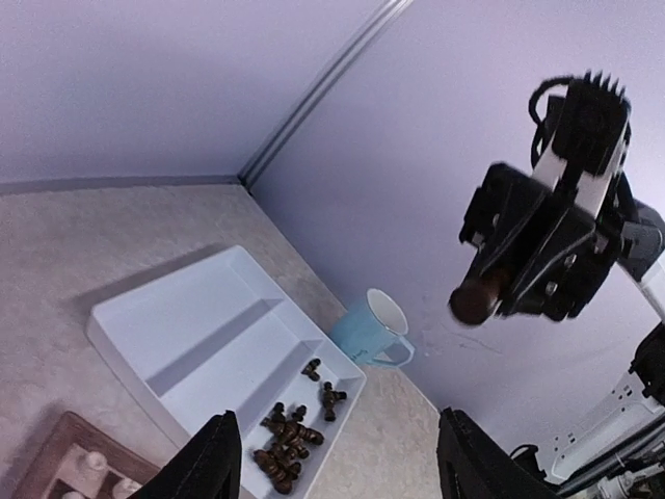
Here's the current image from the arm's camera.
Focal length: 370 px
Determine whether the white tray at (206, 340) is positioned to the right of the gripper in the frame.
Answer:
no
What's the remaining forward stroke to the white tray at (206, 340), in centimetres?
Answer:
About 25.2 centimetres, forward only.
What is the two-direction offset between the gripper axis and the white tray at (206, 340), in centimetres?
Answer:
The gripper should go 14.8 centimetres to the left and 18.3 centimetres down.
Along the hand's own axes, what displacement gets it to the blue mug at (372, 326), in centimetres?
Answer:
The hand-frame displacement from the fingertips to the blue mug at (372, 326) is 5.2 centimetres to the right, 21.9 centimetres down and 32.7 centimetres forward.
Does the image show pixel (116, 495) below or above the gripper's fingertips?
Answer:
In the image, pixel (116, 495) is below the gripper's fingertips.
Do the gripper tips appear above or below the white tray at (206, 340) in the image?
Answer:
The gripper tips appear below the white tray at (206, 340) in the image.
